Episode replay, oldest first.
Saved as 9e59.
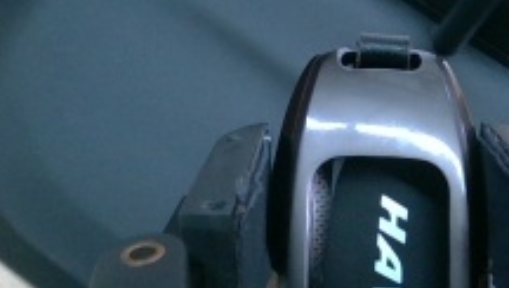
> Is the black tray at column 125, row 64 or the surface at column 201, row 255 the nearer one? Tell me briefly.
The closer one is the surface at column 201, row 255.
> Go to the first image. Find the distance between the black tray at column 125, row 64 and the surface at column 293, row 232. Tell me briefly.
Around 13cm, point to point.
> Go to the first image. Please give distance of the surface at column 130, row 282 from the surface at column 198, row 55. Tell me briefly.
Around 14cm, point to point.
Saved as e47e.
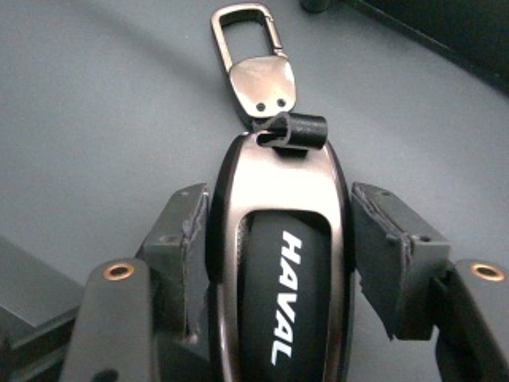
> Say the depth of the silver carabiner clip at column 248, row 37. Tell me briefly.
12cm or so.
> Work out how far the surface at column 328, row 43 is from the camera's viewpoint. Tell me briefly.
Maybe 12cm.
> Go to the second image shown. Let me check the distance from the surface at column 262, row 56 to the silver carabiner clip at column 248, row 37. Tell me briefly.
About 1cm, straight-line.
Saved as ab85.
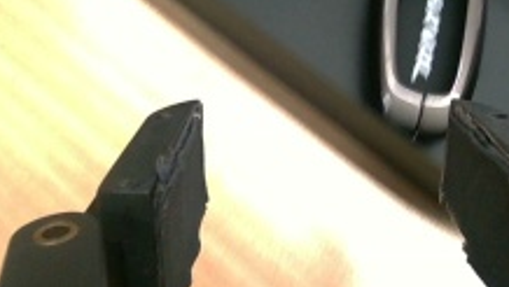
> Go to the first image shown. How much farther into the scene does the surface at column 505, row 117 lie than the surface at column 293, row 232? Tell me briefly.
Roughly 9cm.
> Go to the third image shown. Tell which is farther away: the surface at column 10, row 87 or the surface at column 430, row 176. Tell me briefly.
Looks like the surface at column 10, row 87.
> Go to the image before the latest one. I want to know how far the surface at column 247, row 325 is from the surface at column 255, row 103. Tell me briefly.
Roughly 7cm.
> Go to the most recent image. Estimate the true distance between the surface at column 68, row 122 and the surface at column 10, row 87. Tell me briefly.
Roughly 3cm in a straight line.
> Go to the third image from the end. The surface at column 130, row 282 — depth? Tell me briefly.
7cm or so.
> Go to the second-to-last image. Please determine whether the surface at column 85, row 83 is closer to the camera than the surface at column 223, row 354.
No
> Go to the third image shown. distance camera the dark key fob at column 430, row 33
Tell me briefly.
Depth: 17cm.
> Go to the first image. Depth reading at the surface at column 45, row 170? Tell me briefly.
Close to 19cm.
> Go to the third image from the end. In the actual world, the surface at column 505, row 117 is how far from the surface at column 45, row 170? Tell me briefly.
It's about 16cm.
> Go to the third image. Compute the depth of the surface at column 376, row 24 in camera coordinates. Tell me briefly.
I'd say 17cm.
